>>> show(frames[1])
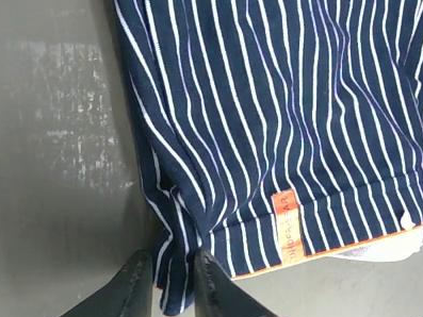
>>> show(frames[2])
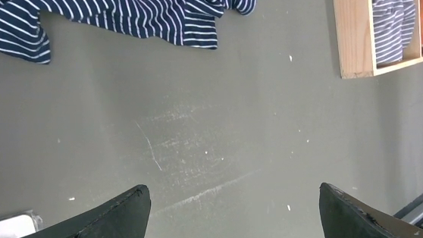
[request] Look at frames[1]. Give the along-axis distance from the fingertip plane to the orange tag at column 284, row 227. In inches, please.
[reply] 0.5in
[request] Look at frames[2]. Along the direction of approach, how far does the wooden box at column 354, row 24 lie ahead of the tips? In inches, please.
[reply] 11.0in
